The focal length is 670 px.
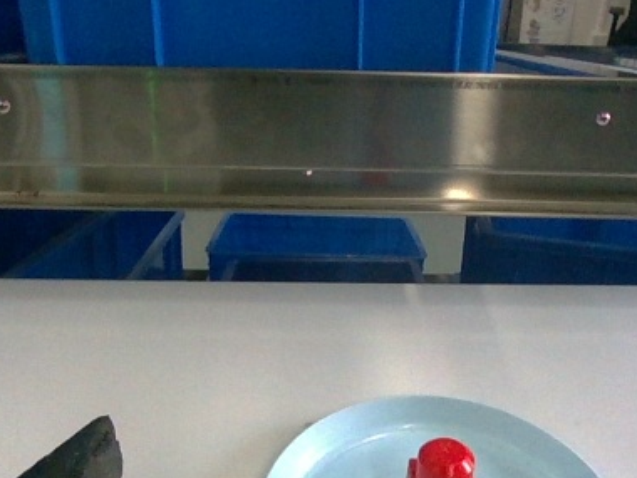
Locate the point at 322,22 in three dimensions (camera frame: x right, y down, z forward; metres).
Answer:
(0.003, -0.140, 0.445)

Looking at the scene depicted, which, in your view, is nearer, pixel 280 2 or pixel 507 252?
pixel 280 2

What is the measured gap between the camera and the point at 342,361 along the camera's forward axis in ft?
1.52

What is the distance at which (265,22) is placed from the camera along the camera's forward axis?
0.45 meters

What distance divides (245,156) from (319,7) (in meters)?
0.11

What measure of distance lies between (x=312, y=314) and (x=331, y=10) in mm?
219

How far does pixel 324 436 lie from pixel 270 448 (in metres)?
0.04

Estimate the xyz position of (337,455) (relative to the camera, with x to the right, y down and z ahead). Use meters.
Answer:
(0.011, 0.124, 0.374)

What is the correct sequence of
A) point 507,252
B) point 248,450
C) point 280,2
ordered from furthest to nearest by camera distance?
point 507,252
point 280,2
point 248,450

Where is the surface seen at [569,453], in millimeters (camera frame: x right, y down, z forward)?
(138, 118, 356)

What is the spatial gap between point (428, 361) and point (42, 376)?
0.26 metres

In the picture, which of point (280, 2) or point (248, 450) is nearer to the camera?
point (248, 450)

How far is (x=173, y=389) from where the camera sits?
1.425ft

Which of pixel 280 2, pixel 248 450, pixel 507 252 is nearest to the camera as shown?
pixel 248 450

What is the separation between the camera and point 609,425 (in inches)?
16.02

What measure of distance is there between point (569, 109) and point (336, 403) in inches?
9.96

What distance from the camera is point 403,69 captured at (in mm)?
454

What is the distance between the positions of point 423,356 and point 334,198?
13.0 cm

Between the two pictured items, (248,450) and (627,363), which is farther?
(627,363)

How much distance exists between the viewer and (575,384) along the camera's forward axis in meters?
0.44

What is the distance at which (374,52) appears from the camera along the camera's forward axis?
451mm

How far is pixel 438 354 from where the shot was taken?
0.47 meters

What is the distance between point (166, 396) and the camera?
42.9cm
